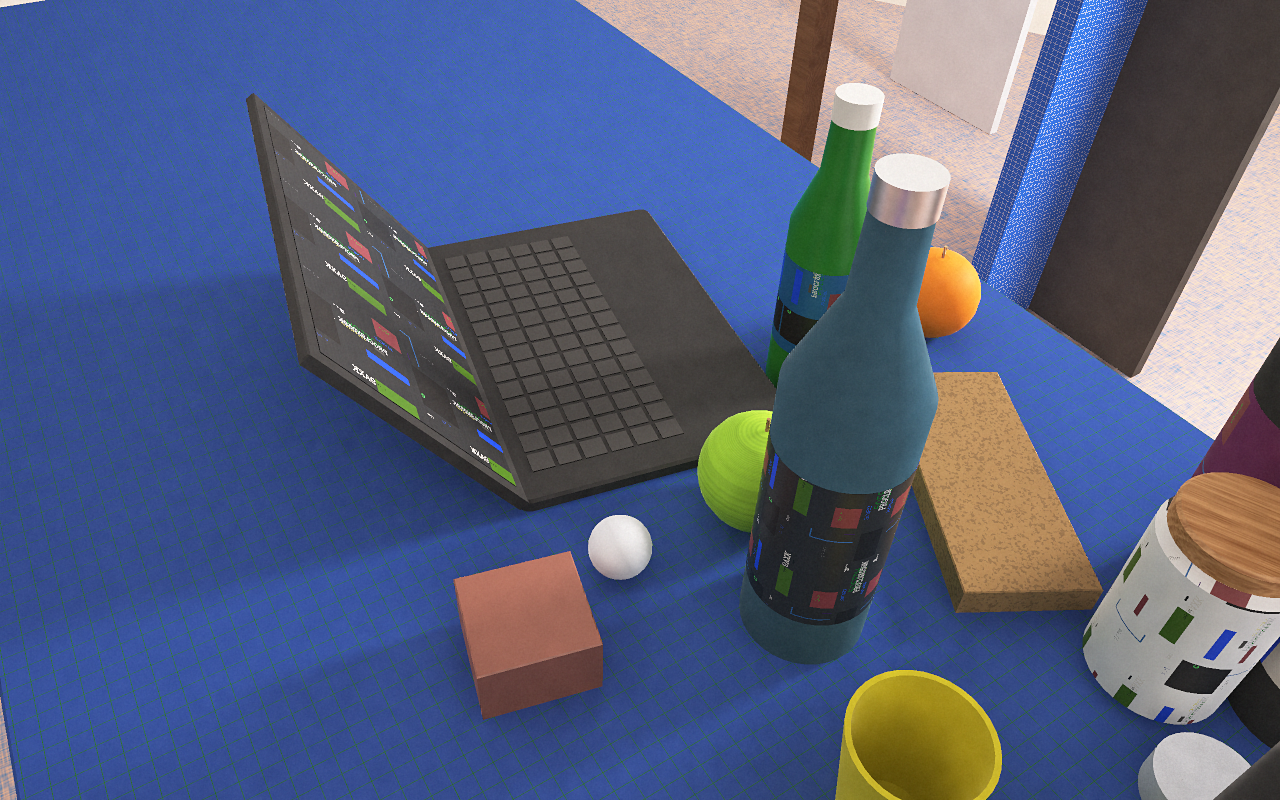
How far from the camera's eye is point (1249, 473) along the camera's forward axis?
0.518m

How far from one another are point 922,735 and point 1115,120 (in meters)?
1.889

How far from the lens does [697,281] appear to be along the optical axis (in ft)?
2.673

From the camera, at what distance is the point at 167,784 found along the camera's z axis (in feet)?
1.631

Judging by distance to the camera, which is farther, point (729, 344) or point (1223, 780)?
point (729, 344)

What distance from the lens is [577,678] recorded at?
1.743ft

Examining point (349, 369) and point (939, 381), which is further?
point (939, 381)

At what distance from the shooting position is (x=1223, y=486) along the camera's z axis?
49.3 cm

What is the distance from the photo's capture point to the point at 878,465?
446mm

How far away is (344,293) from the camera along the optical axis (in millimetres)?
589

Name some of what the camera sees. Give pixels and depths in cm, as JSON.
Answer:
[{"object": "bottle", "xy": [826, 222], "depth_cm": 63.0}, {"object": "box", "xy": [996, 507], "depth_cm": 62.7}]

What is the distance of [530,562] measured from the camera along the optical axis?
1.818 ft

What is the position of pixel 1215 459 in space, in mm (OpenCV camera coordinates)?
(327, 34, 545)

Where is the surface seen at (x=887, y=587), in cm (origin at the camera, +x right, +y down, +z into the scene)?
(15.6, 11.8, 60.4)

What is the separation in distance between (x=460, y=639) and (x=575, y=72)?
774 mm

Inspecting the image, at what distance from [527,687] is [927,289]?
433 millimetres

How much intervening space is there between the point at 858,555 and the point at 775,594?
0.060 m

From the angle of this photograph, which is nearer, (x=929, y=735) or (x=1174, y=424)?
(x=929, y=735)
